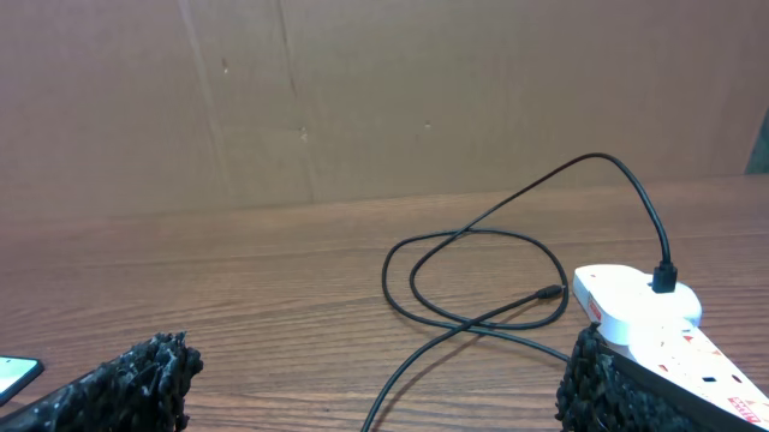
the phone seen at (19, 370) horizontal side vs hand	left
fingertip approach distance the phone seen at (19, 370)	18.8 cm
